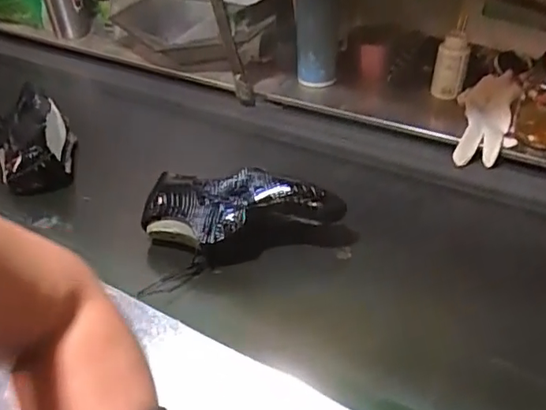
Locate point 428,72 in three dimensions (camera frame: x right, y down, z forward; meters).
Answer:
(0.280, -0.237, 0.979)

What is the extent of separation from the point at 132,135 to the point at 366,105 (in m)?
0.46

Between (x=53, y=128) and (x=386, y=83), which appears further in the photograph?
(x=386, y=83)

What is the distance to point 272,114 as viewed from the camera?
0.95 meters

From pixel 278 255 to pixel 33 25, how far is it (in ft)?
2.79

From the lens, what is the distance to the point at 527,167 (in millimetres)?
788

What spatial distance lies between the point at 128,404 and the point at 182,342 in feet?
0.79

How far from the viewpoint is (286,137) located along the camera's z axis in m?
0.86

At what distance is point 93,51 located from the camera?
3.664ft

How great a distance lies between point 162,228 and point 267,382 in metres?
0.27

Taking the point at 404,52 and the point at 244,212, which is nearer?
the point at 244,212

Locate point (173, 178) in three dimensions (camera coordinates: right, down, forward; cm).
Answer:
(-13.0, -3.5, 71.4)

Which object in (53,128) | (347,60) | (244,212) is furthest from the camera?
(347,60)

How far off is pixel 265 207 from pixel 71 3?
0.68 metres

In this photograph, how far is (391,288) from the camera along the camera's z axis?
2.152 ft

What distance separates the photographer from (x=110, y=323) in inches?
12.89

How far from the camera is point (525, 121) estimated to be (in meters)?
0.82

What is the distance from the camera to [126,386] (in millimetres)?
305

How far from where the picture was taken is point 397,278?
26.10 inches

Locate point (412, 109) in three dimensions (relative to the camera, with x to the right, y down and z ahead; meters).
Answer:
(0.251, -0.171, 0.981)

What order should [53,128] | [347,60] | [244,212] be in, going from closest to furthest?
[244,212]
[53,128]
[347,60]

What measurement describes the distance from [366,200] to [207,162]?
0.41 metres

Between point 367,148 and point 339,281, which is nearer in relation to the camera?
point 339,281
